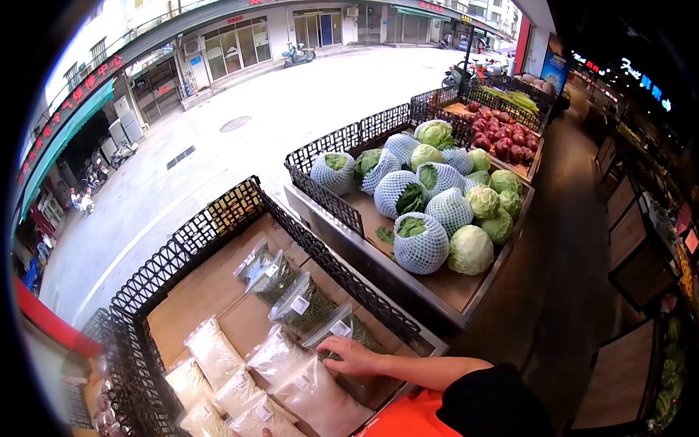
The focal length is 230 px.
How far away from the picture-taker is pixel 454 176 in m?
0.745

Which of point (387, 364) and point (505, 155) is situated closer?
point (387, 364)

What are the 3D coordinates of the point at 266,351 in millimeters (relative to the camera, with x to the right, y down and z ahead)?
(-209, 315, 474)

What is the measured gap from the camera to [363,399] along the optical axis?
0.402 metres

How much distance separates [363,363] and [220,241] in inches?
23.90

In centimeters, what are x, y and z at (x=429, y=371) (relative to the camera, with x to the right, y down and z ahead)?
(13.4, 26.1, 32.1)

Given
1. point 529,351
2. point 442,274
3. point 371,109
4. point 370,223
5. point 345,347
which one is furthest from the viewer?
point 371,109

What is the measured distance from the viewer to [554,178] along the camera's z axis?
5.384ft

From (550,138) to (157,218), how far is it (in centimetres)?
460.3

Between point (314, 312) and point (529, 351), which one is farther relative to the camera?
point (529, 351)

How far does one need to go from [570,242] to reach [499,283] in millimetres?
897

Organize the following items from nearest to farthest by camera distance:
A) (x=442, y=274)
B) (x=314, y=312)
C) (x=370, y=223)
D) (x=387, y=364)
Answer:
(x=387, y=364) < (x=314, y=312) < (x=442, y=274) < (x=370, y=223)

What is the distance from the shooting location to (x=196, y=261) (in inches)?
25.60

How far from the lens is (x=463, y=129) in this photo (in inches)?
37.89

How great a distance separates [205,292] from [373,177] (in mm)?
668

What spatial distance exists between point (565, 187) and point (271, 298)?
2.542 meters

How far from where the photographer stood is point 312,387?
0.383 metres

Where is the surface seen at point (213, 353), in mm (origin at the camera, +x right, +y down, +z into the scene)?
(-354, 326, 443)

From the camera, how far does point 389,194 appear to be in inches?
27.91

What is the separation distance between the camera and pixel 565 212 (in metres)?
1.375

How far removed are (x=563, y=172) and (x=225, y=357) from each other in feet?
9.647

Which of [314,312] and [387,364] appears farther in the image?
[314,312]

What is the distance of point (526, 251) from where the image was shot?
1.270m
